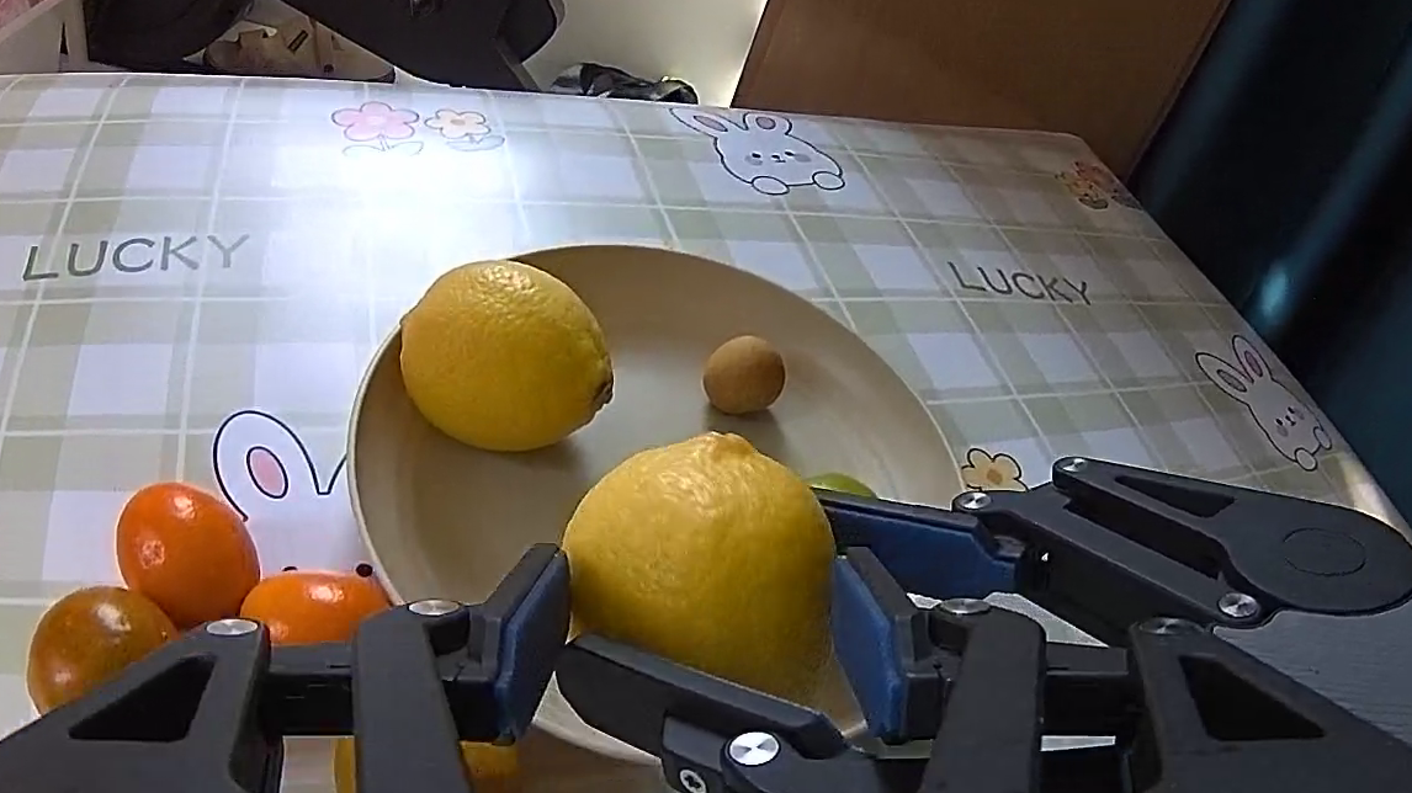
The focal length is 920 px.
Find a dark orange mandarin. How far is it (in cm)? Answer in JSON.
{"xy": [182, 542], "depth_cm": 19.8}
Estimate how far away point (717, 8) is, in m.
1.218
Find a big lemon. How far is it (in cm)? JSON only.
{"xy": [504, 358], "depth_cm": 25.1}
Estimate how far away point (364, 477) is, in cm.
23.8
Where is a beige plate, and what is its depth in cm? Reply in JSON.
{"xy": [450, 515], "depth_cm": 25.8}
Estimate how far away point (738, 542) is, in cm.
14.7
